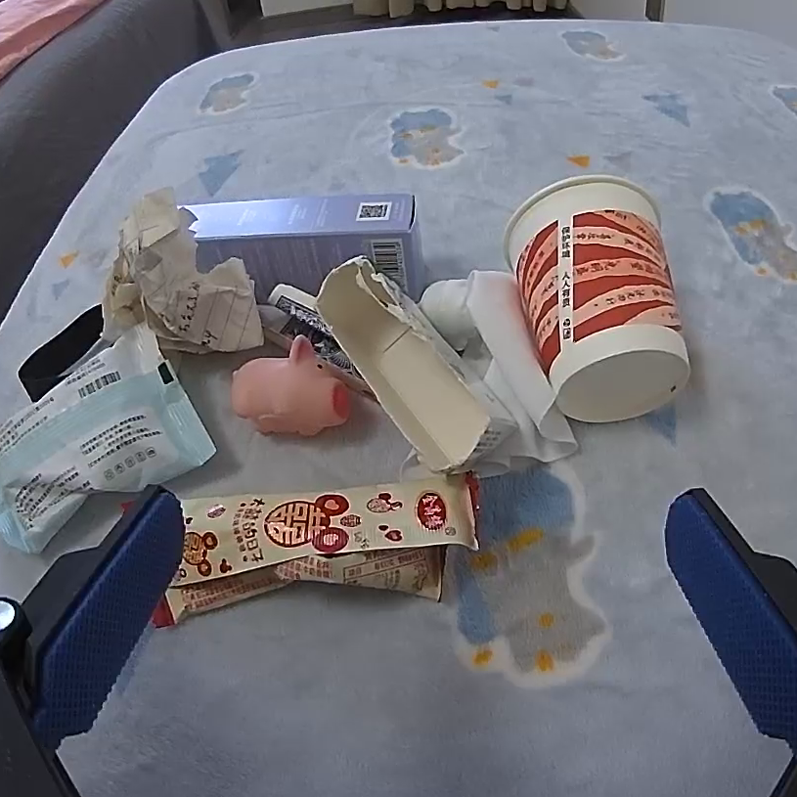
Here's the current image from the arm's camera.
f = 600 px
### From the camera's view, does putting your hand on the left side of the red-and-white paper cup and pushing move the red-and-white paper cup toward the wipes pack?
no

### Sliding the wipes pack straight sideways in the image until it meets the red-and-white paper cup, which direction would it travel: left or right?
right

